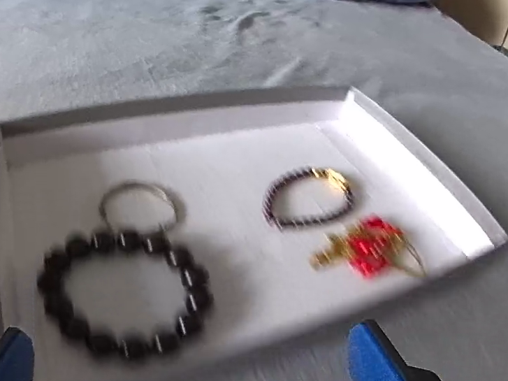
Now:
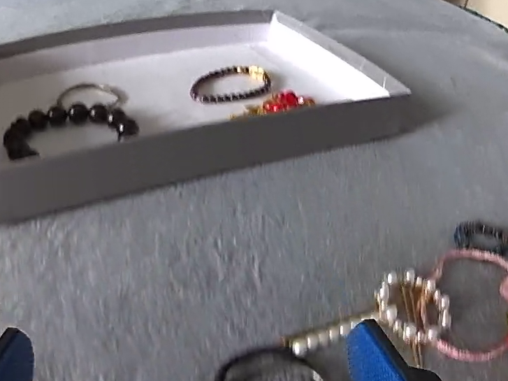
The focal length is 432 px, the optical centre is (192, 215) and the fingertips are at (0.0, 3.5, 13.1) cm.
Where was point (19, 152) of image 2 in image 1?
[59, 307]
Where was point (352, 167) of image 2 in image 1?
[439, 332]
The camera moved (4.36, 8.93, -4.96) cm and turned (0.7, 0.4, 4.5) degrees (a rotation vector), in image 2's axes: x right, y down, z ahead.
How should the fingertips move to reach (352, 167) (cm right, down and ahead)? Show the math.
Match in image 1: (439, 332)
Lens distortion: too large to triangulate
Depth by eye ≈ 26.5 cm
Right of the camera ≈ 10.4 cm
Down from the camera ≈ -3.1 cm
Offset = (right, down, depth) - fingertips = (10.4, -3.1, 26.5) - (0.0, 3.5, 13.1) = (10.4, -6.6, 13.4) cm
Between the fingers? no
